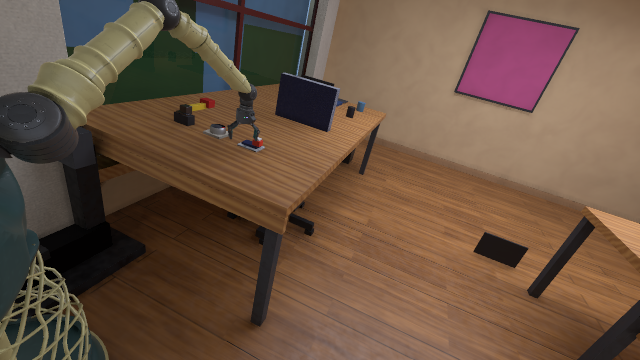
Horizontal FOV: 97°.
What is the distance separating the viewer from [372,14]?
4.147m

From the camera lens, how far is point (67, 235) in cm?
143.6

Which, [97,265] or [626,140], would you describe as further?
[626,140]

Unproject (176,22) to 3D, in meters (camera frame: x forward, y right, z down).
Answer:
(0.924, -0.466, -0.512)

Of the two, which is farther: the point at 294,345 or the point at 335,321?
the point at 335,321

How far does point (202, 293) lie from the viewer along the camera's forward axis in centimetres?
156.4

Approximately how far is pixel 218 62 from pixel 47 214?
114.1 centimetres

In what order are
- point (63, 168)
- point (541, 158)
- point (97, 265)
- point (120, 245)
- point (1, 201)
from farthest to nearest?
point (541, 158) → point (120, 245) → point (97, 265) → point (63, 168) → point (1, 201)

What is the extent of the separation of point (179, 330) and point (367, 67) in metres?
4.184

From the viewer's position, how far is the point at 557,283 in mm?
2378

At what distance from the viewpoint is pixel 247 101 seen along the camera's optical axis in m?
1.330

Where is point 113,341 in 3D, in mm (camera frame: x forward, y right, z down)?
(1257, -913, 714)

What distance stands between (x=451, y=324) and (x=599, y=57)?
12.747 ft

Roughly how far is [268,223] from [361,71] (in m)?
3.921

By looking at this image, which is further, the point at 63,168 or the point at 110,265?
the point at 110,265

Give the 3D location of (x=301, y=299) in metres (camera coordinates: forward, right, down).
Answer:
(1.673, -0.109, 0.703)

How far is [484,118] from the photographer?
13.455 ft

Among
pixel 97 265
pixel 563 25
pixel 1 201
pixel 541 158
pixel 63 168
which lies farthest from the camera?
pixel 541 158

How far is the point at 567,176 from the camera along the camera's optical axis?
3986 mm

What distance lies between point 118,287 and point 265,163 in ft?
3.346

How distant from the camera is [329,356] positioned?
141.0 centimetres

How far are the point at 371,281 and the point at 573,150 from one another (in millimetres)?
3802

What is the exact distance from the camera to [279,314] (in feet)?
5.099
